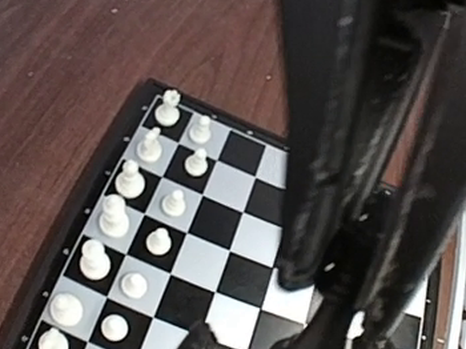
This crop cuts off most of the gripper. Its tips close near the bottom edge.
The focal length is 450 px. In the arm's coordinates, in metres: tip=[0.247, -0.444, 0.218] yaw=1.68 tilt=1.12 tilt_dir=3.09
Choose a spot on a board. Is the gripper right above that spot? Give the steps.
Board: at (217, 277)
Going straight down, the gripper lands at: (285, 344)
Offset right in the picture ≈ 0.016 m (measured in the arm's xy plane; from this camera angle, the point appears left of the landing spot)
Offset up in the picture ≈ 0.073 m
Picture right, in the arm's axes = (cos(yaw), sin(yaw)) = (cos(1.68), sin(1.68)) = (-0.109, 0.994)
Picture up, in the arm's axes = (-sin(yaw), cos(yaw)) = (-0.994, -0.109)
Move = offset right * picture right + offset up * picture up = 0.016 * (-0.109, 0.994) + 0.073 * (-0.994, -0.109) = (-0.074, 0.008) m
Target = tip + move = (0.247, -0.444) + (-0.074, 0.008) = (0.173, -0.436) m
Distance to move = sqrt((-0.074)^2 + 0.008^2) = 0.074 m
Lined up (within 0.02 m)? 0.074 >= 0.02, so no
